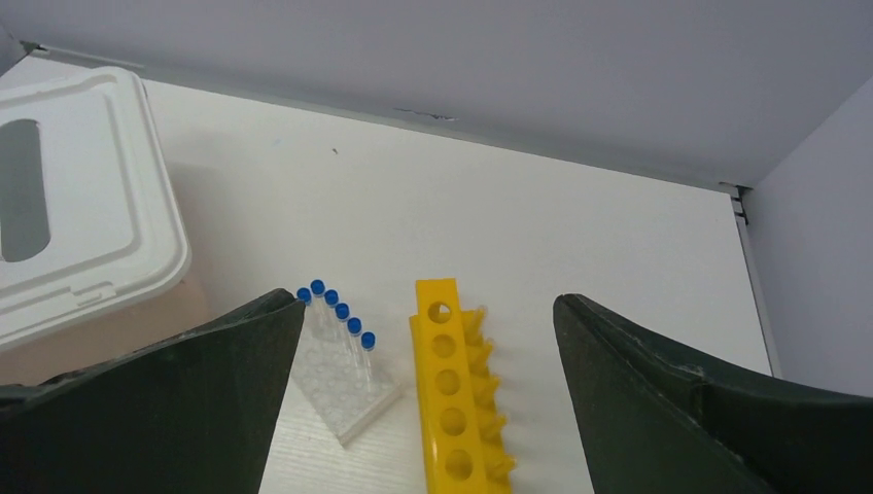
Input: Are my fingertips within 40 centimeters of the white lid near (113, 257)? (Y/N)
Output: Y
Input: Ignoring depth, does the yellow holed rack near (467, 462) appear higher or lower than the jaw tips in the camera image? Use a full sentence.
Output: The yellow holed rack near (467, 462) is lower in the camera image.
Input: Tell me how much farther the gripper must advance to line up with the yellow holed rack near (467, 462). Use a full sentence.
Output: The fingertips would draw level with the yellow holed rack near (467, 462) after a forward move of 0.9 centimeters.
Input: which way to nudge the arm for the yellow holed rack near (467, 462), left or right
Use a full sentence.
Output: To grasp the yellow holed rack near (467, 462), the jaws have to slide right.
